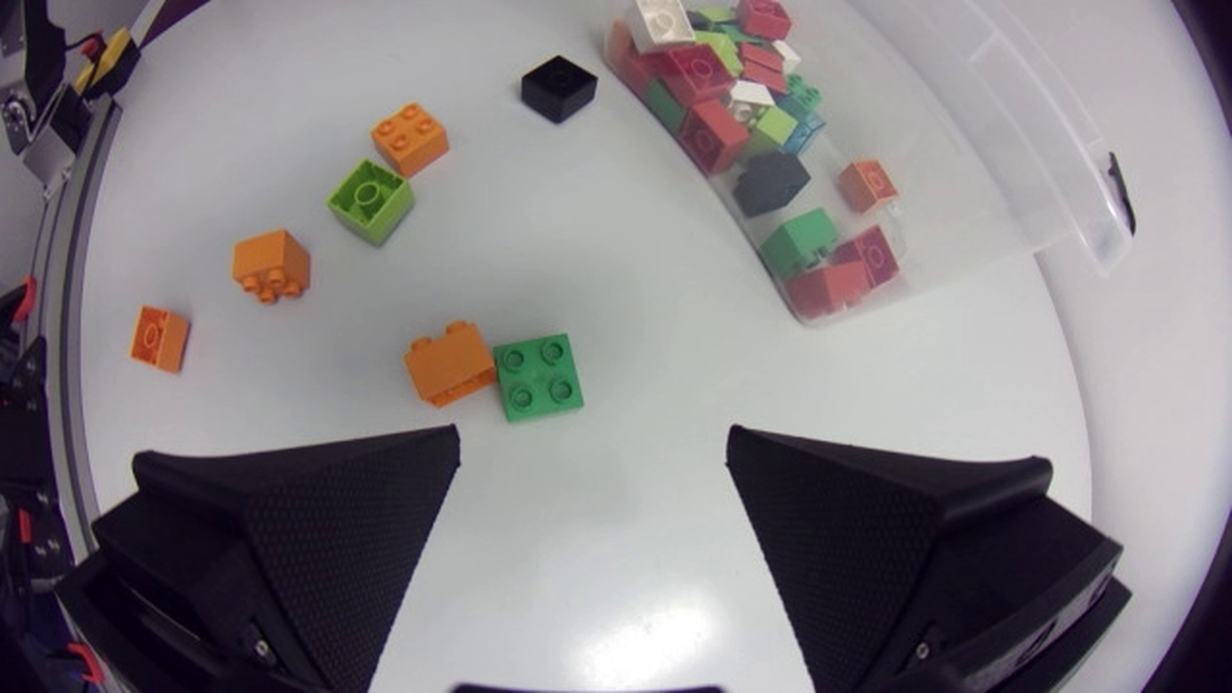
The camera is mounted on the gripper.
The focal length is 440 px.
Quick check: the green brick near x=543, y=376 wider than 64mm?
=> nope
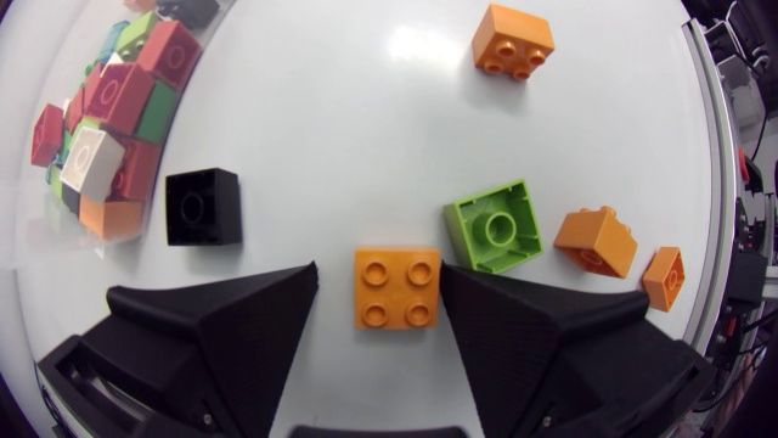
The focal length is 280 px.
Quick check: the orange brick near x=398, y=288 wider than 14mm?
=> yep
